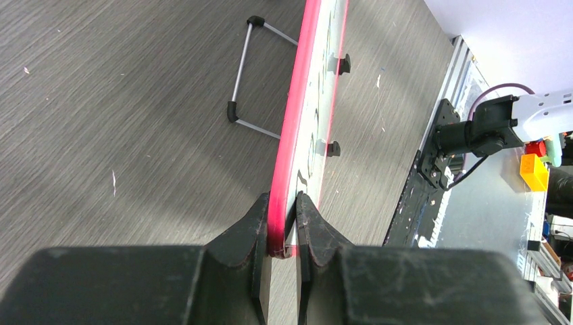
### Tell me the distance from the viewpoint to the spot at pixel (365,153). A rough figure will do.
roughly 49 cm

### In terms of depth, which comes first from the camera: the spot at pixel (73,227) or the spot at pixel (127,55)?
the spot at pixel (73,227)

### I need to know if the spot at pixel (234,124) is closer than 20 cm to the camera. Write 1 for yes and 0 for no.
0

